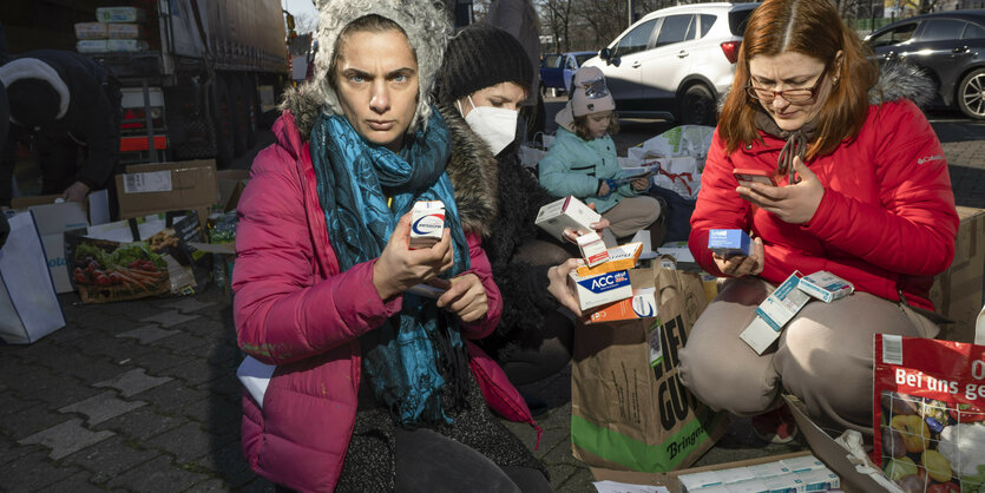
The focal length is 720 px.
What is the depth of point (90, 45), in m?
7.441
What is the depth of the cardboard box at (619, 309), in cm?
220.5
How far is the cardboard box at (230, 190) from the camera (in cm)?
543.8
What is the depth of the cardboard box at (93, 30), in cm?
746.5
